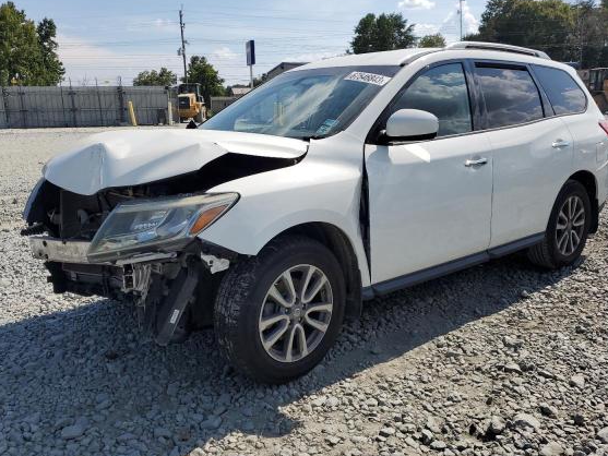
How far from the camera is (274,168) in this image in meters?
3.18

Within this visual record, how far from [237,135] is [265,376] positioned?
4.53ft

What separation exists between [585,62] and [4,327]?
83962 millimetres

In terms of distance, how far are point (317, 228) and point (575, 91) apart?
3.46 metres

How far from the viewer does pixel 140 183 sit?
9.31 feet

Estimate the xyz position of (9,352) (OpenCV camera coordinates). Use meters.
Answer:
(-1.91, 0.81, 3.65)

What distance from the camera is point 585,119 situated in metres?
5.18

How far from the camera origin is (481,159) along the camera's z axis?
4.00m

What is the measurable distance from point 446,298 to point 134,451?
2.73m

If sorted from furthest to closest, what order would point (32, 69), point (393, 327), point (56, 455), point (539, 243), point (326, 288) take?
point (32, 69)
point (539, 243)
point (393, 327)
point (326, 288)
point (56, 455)

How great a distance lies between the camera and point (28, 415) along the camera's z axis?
9.61ft

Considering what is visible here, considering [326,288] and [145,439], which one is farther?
[326,288]

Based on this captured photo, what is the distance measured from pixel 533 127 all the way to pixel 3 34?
6655cm

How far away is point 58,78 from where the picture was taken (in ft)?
223

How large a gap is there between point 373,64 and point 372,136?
719 millimetres

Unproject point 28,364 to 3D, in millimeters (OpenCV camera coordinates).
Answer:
(-1700, 847, 3484)

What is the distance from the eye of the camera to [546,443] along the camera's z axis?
8.70 ft

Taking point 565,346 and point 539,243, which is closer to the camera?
point 565,346

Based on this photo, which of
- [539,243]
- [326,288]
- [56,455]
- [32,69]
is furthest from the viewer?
[32,69]

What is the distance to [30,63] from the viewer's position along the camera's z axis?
60263mm

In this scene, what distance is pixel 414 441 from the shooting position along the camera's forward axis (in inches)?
107

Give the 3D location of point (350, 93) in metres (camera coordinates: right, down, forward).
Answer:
(0.31, -0.88, 3.67)

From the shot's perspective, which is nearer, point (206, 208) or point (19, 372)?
point (206, 208)
